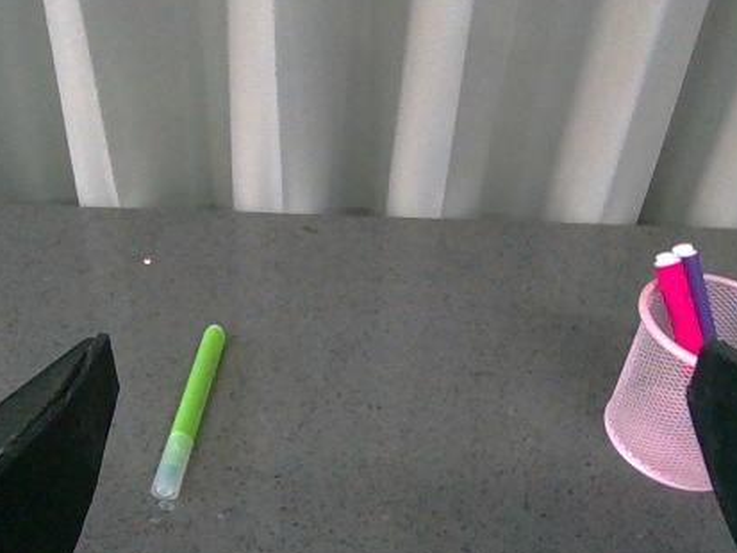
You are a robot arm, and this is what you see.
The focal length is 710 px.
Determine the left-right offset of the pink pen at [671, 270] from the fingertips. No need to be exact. With respect to the gripper tips, the lateral displacement of the pink pen at [671, 270] is 0.18 meters to the right.
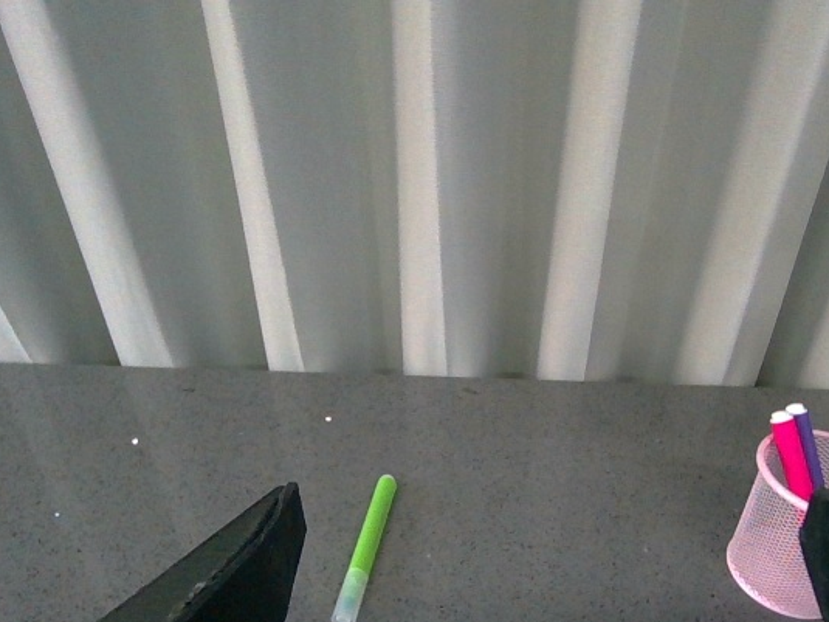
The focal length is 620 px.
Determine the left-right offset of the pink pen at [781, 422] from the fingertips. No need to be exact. With respect to the gripper tips, the lateral displacement of the pink pen at [781, 422] is 0.17 meters to the right.
